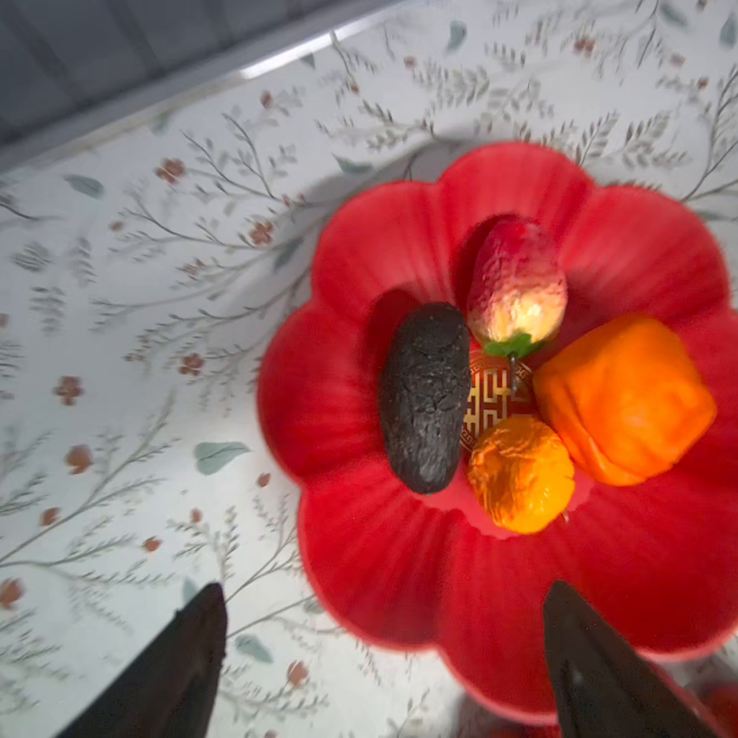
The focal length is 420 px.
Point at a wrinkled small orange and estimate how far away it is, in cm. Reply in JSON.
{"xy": [520, 475], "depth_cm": 19.2}
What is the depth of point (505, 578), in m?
0.220
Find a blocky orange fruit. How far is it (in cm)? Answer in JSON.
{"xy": [623, 398], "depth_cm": 18.2}
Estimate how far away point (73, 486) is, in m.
0.240
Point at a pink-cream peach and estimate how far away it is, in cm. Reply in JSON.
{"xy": [514, 285], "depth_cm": 20.9}
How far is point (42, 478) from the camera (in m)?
0.240
